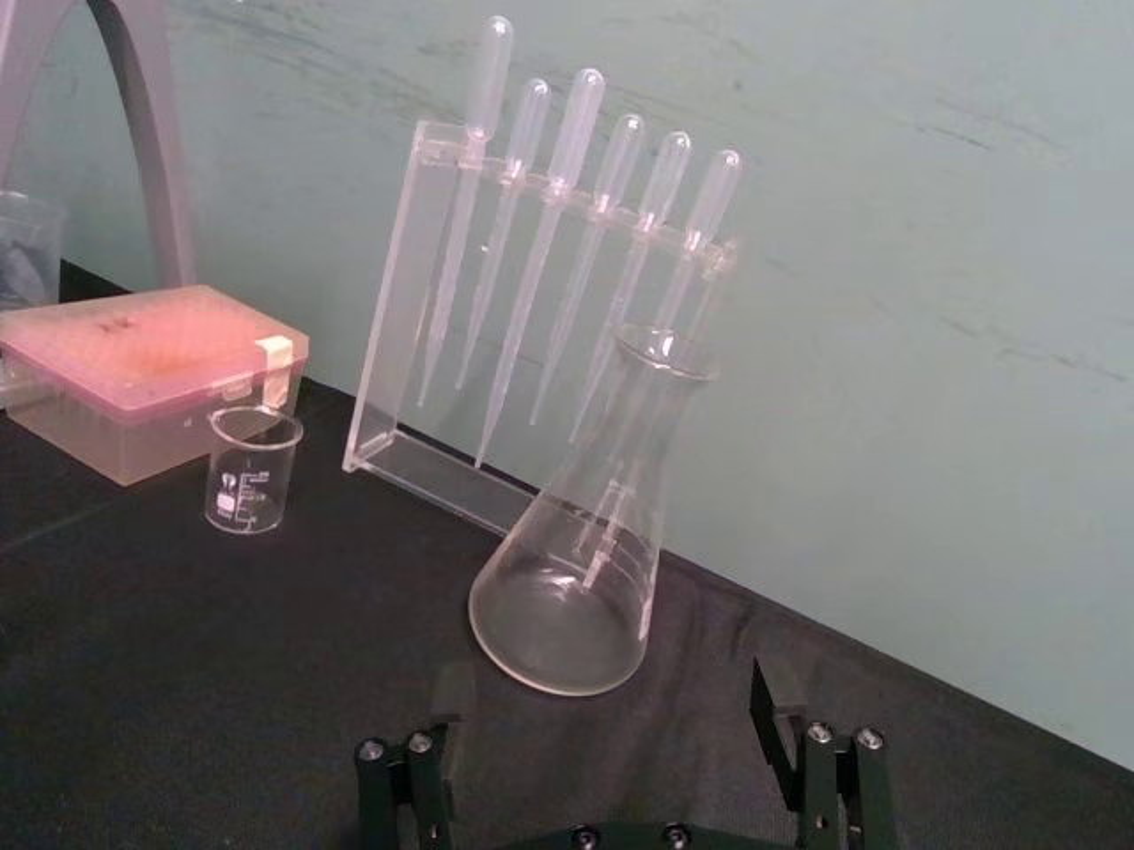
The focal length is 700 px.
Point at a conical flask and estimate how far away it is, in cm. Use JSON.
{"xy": [560, 601], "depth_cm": 33.2}
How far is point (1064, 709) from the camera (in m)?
0.622
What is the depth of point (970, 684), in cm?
64.4
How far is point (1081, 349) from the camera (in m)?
0.533
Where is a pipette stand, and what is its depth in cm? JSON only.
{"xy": [419, 443], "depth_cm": 42.9}
